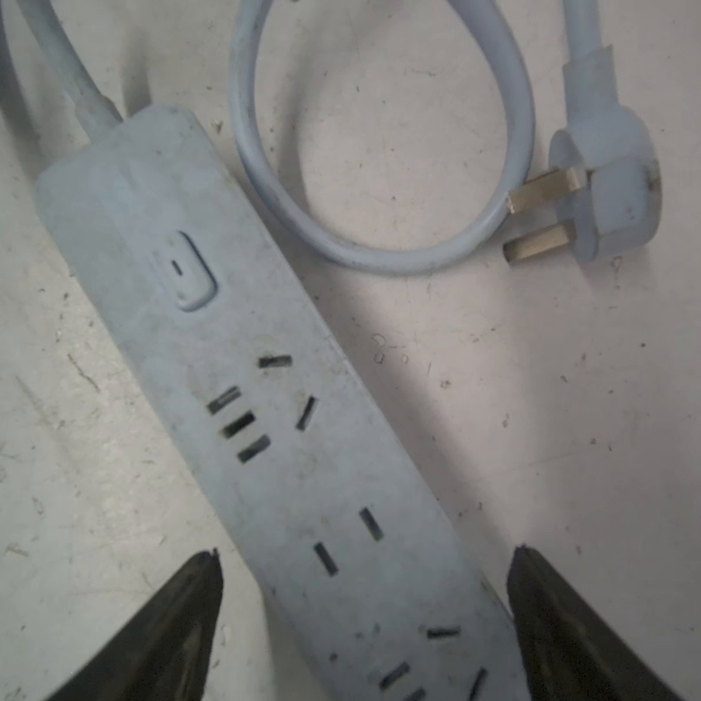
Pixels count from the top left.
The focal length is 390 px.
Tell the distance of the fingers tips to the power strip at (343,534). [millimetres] About 14 mm.
